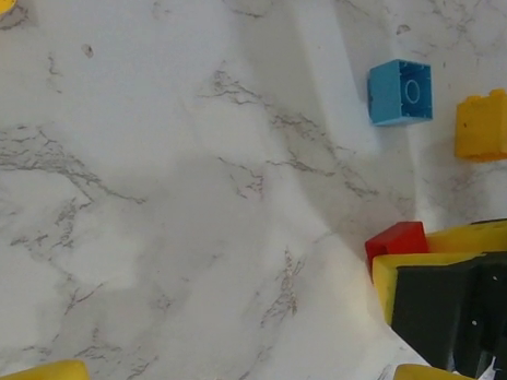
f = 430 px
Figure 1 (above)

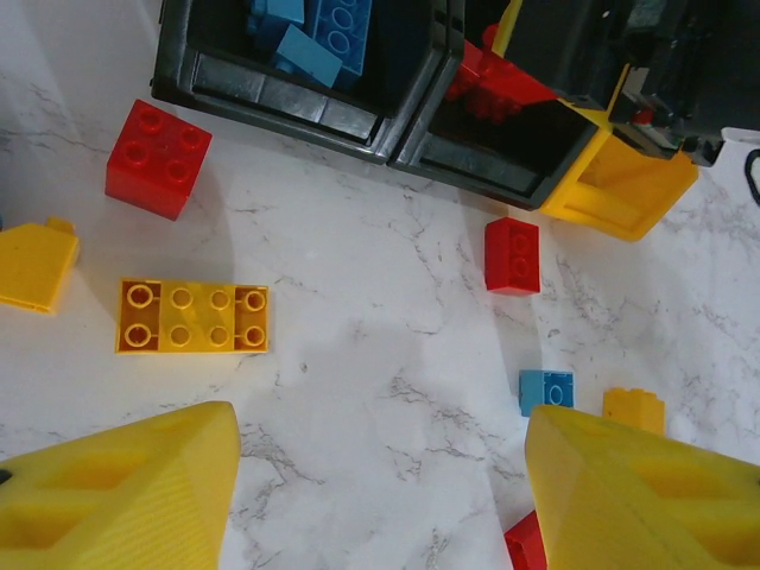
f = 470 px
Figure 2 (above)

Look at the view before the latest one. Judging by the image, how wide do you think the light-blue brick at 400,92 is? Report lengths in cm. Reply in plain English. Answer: Approximately 3.7cm.
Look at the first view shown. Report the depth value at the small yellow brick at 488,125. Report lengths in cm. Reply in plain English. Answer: I'd say 28.7cm.
